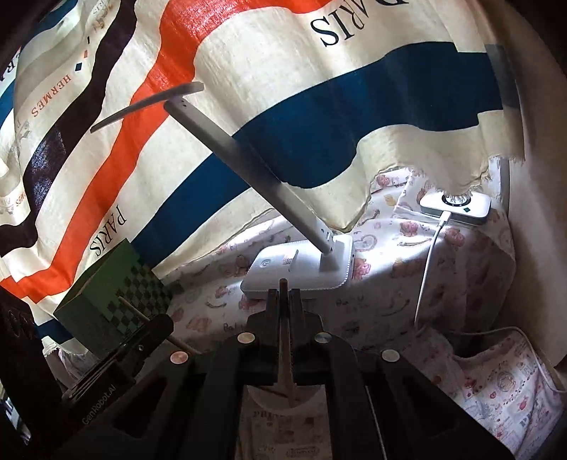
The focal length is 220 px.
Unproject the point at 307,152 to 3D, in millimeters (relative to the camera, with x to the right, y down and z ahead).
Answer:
(16, -60, 142)

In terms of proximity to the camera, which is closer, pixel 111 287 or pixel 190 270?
pixel 111 287

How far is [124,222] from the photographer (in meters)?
0.298

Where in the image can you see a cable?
[427,265]

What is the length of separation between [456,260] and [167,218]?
39.1 centimetres

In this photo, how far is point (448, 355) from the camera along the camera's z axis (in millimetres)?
189

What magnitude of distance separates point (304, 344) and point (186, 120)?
0.200 metres

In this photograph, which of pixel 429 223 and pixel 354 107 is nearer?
pixel 354 107

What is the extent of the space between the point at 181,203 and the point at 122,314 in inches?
6.93

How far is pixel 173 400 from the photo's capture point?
45 millimetres

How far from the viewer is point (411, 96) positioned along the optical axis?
115 millimetres

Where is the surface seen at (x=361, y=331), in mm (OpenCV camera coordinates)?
(101, 119, 251)

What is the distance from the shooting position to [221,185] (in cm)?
26.4

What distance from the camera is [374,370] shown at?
64 millimetres

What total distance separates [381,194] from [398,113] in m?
0.153

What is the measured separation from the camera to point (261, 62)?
10.8 centimetres

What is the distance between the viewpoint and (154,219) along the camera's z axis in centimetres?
29.2

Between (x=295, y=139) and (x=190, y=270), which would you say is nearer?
(x=295, y=139)
